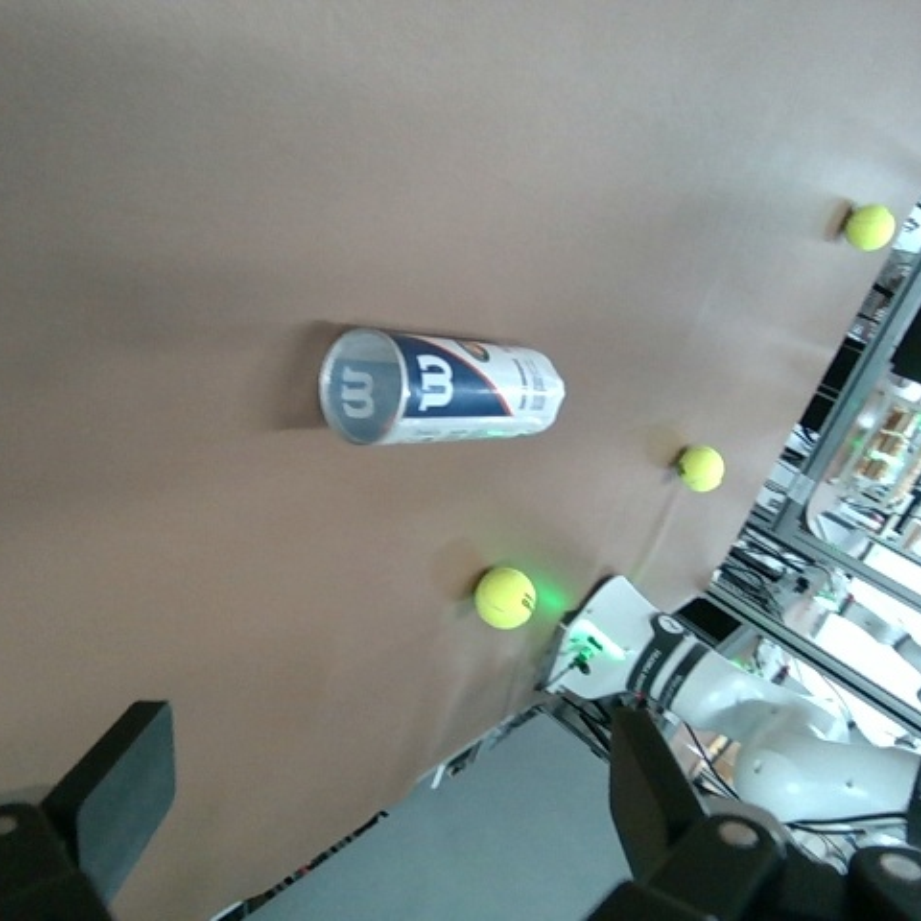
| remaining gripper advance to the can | 0.328 m |
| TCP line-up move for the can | 0.021 m left, then 0.086 m up |
